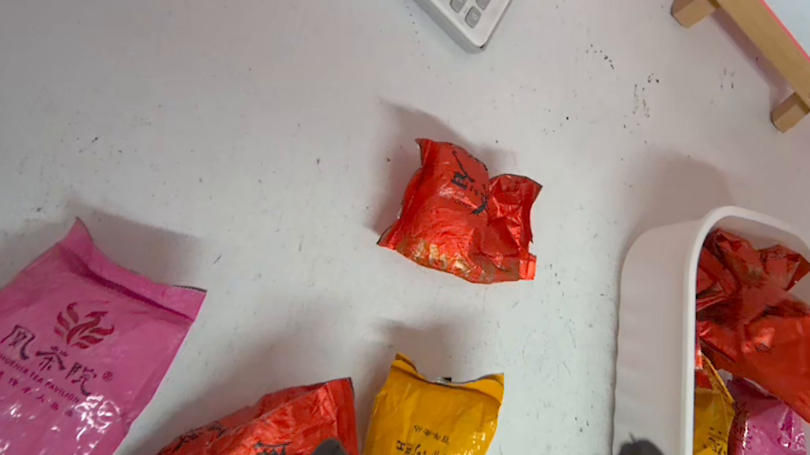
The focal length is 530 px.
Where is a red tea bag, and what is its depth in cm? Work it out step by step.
Location: (460, 231)
Edge pixels: (450, 273), (488, 175)
Size in the image = sqrt((488 - 450)^2 + (273 - 175)^2) = 105 px
Physical size ≈ 4.9 cm
Distance from the camera = focal length * physical size / size in the image = 530 * 4.9 / 105 = 24.7 cm
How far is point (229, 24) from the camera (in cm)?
23.6
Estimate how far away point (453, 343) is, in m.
0.281
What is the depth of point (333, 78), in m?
0.260
